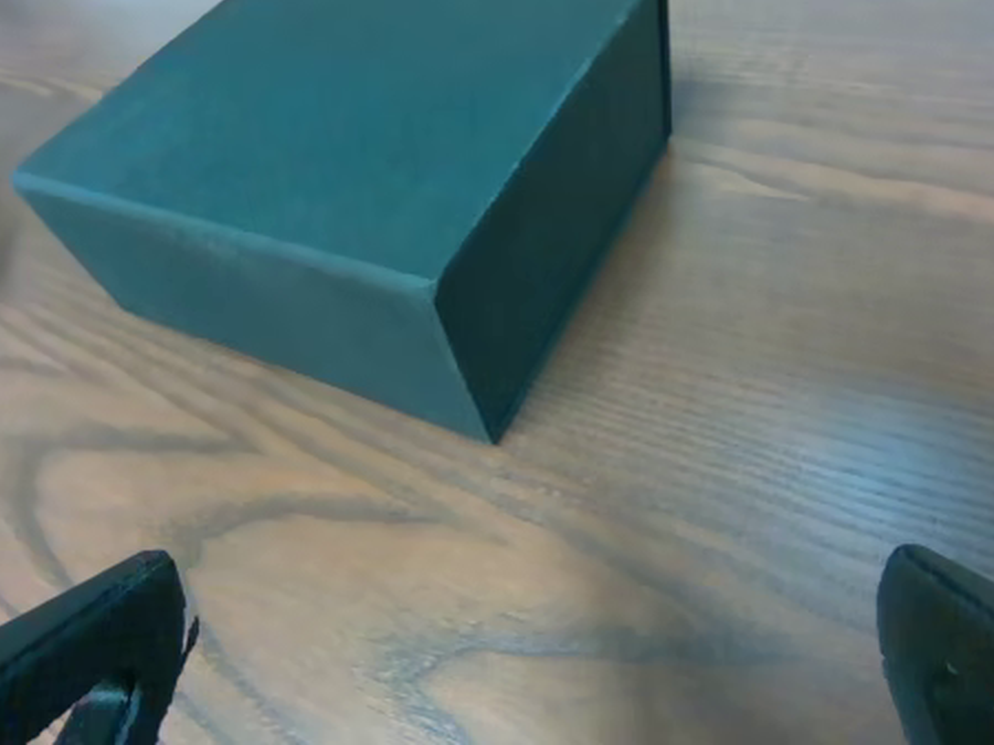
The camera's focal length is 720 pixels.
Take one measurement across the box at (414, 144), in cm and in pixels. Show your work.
Real size ≈ 21.3 cm
Edges: (161, 52), (623, 220)
Size in the image = √((623 − 161)² + (220 − 52)²) = 492 px
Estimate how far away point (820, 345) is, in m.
0.25
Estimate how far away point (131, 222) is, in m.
0.24
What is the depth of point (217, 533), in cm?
25.2
